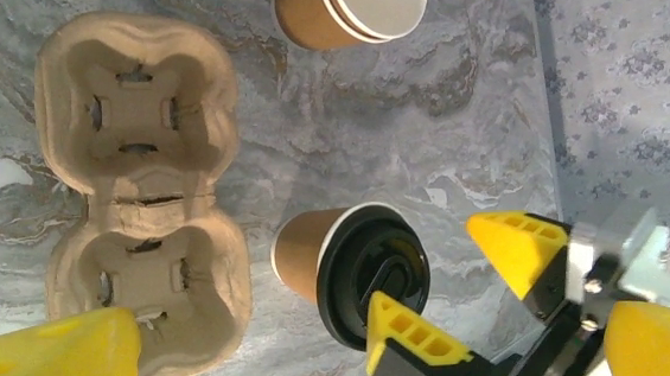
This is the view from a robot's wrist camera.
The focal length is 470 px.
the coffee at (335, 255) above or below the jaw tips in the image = above
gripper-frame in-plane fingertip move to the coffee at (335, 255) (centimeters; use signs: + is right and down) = (-2.0, 10.7)
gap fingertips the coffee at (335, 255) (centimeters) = 19.7
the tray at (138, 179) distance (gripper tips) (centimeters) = 21.1
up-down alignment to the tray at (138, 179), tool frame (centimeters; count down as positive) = 5.2
